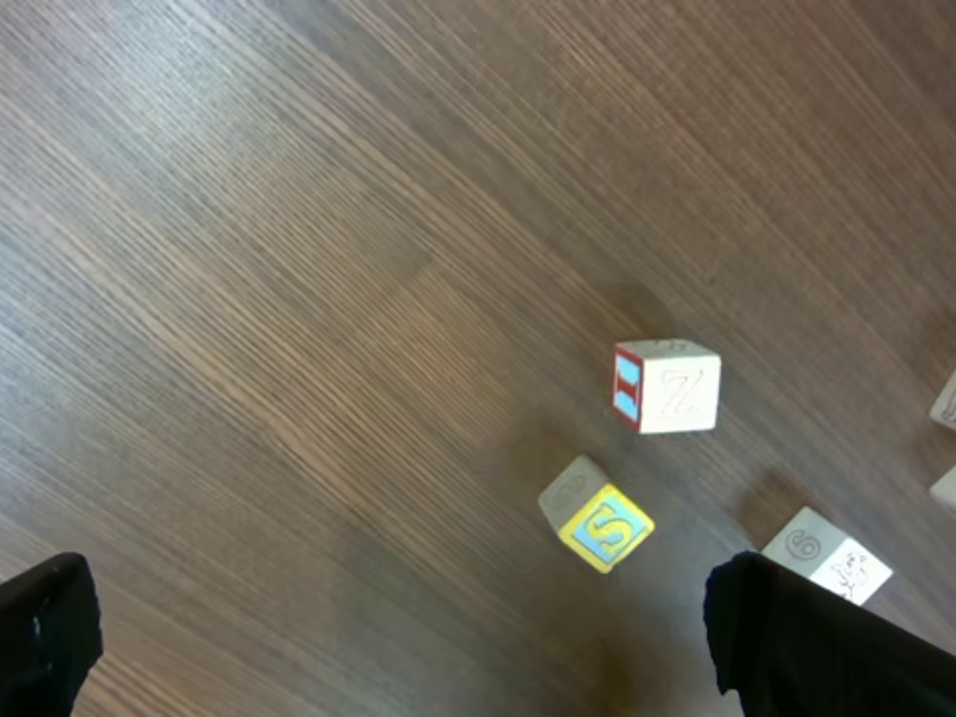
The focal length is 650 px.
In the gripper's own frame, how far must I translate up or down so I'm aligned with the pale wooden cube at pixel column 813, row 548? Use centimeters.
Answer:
down 12.2 centimeters
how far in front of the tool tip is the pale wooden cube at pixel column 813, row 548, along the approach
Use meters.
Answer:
0.141 meters
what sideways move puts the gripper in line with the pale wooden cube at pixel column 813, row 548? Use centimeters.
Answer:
right 17.2 centimeters
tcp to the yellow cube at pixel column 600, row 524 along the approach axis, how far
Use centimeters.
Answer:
12.9 centimeters
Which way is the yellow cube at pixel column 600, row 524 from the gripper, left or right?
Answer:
right
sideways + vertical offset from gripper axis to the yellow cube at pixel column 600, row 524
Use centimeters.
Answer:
right 7.4 centimeters and down 9.8 centimeters
